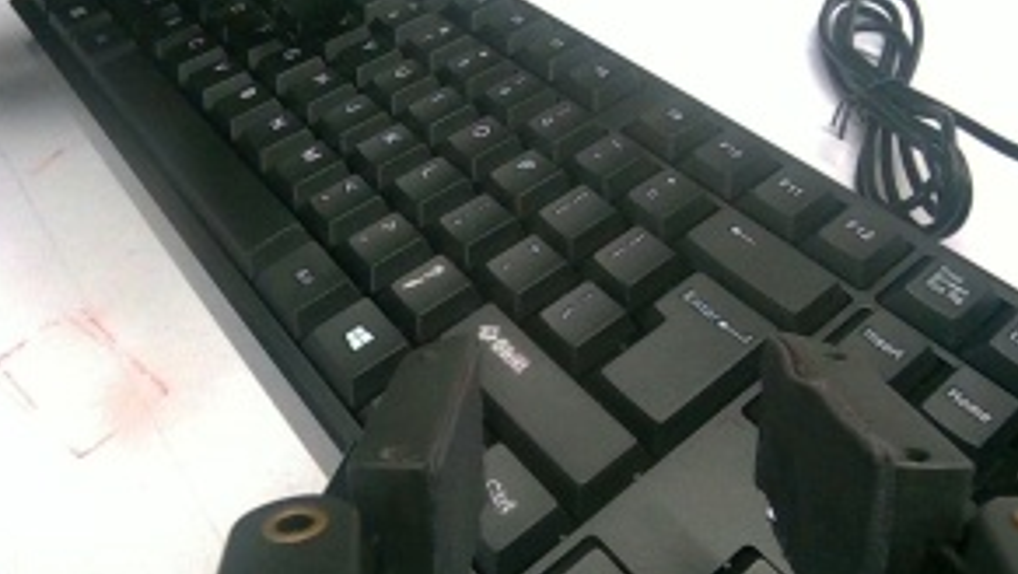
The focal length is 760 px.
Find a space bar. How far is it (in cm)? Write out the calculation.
Pixel: (253, 225)
Endpoints: (168, 181), (222, 137)
Apparent size = sqrt((222 - 168)**2 + (181 - 137)**2) = 70 px
Physical size ~ 1.8 cm
Depth = focal length * physical size / apparent size = 760 * 1.8 / 70 = 19.5 cm
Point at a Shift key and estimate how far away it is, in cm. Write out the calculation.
Pixel: (575, 446)
Endpoints: (505, 438), (569, 378)
Apparent size = sqrt((569 - 505)**2 + (438 - 378)**2) = 88 px
Physical size ~ 1.7 cm
Depth = focal length * physical size / apparent size = 760 * 1.7 / 88 = 14.7 cm
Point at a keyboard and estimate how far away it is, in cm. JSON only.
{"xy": [425, 173], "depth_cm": 18.7}
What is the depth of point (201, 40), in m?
0.235
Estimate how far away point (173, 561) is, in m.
0.151
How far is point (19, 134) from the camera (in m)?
0.242
